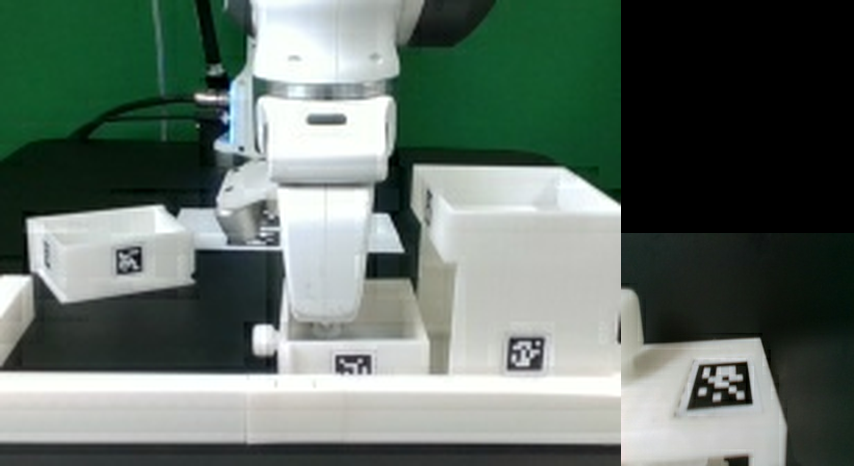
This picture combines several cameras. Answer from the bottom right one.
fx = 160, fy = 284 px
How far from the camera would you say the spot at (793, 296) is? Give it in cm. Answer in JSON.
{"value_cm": 8.2}

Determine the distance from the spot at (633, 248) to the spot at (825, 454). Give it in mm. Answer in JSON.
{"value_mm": 124}

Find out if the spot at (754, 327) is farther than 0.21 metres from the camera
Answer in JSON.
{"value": false}

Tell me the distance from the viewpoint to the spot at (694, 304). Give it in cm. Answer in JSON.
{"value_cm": 8.1}

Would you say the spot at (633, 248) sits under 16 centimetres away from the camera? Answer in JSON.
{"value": true}

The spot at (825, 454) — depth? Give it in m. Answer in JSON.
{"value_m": 0.103}

